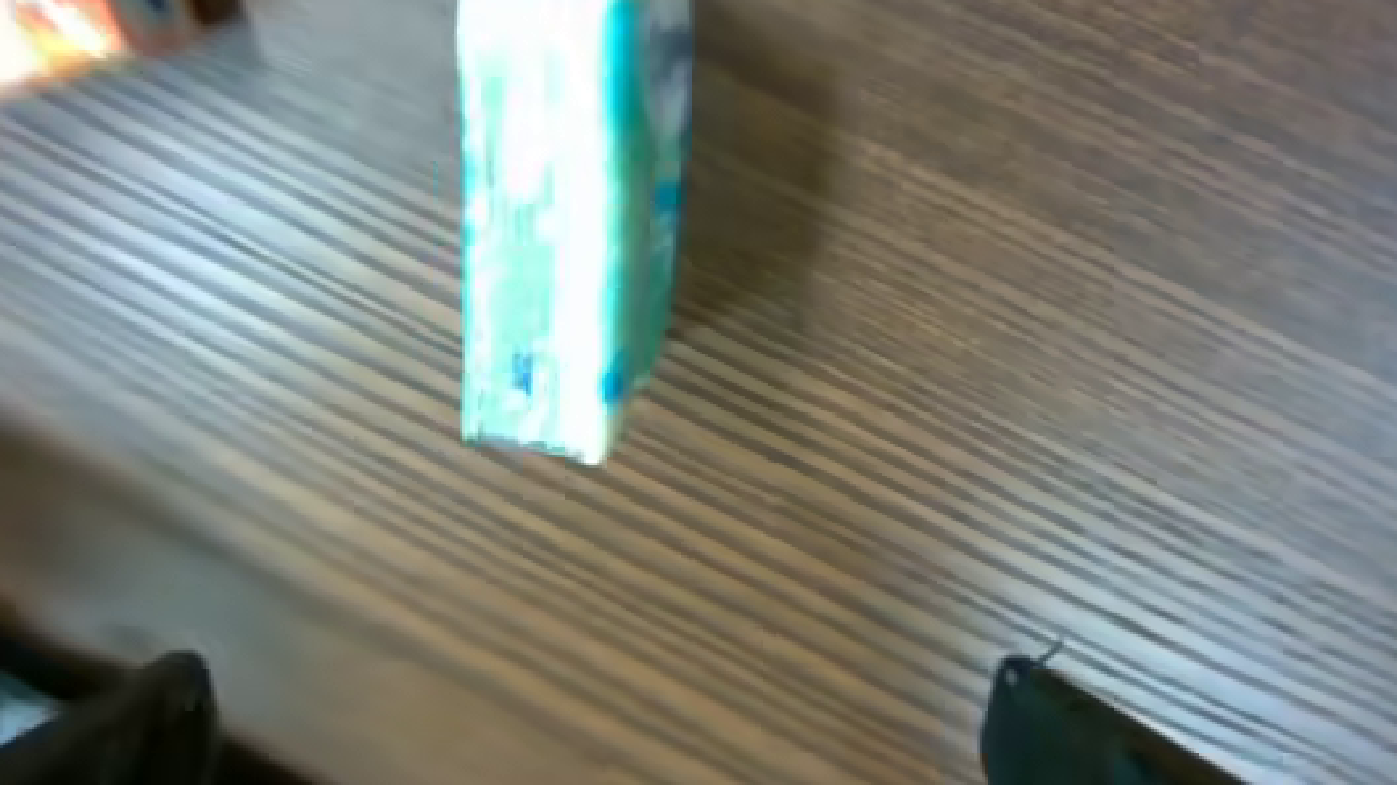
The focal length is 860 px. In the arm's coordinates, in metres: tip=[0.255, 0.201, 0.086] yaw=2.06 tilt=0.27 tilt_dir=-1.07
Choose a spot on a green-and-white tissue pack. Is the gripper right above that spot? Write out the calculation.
Green-and-white tissue pack: at (574, 35)
Where the gripper would land: (728, 359)
Offset right in the picture ≈ -0.017 m
Offset up in the picture ≈ 0.066 m
Picture right, in the arm's axes = (cos(yaw), sin(yaw)) = (cos(2.06), sin(2.06)) = (-0.470, 0.883)
Picture up, in the arm's axes = (-sin(yaw), cos(yaw)) = (-0.883, -0.470)
Move = offset right × picture right + offset up × picture up = -0.017 × (-0.470, 0.883) + 0.066 × (-0.883, -0.470) = (-0.050, -0.046) m
Goal = tip + move = (0.255, 0.201) + (-0.050, -0.046) = (0.205, 0.155) m
Distance to move = √((-0.050)² + (-0.046)²) = 0.068 m
Lined up (within 0.02 m)? 0.068 ≥ 0.02, so no
